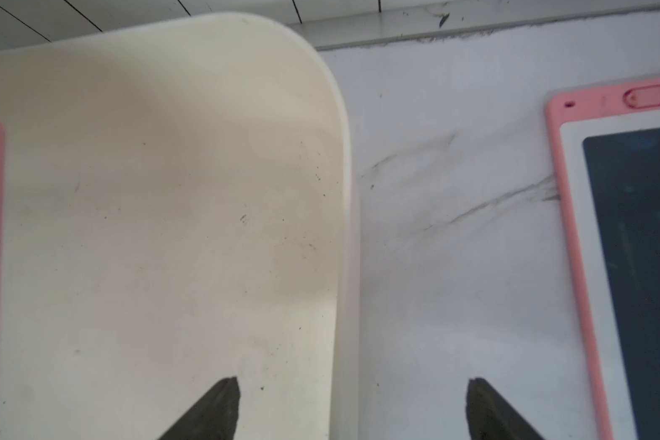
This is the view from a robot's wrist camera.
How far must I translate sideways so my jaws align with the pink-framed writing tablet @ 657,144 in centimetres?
right: 13.9 centimeters

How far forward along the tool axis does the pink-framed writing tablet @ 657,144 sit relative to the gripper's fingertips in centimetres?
~7.0 centimeters

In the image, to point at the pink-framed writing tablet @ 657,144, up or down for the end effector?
up

